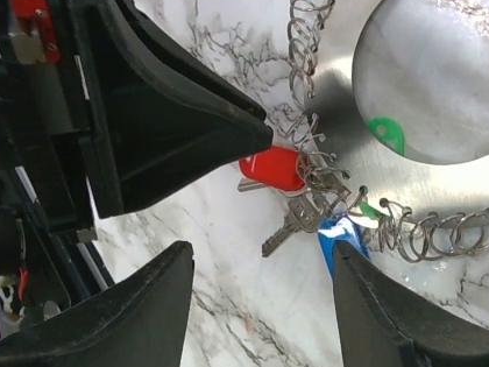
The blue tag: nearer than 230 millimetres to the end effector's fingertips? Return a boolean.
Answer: True
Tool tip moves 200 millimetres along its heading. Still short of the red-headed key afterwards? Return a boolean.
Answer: False
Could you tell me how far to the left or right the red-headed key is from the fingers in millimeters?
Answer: Right by 3 millimetres
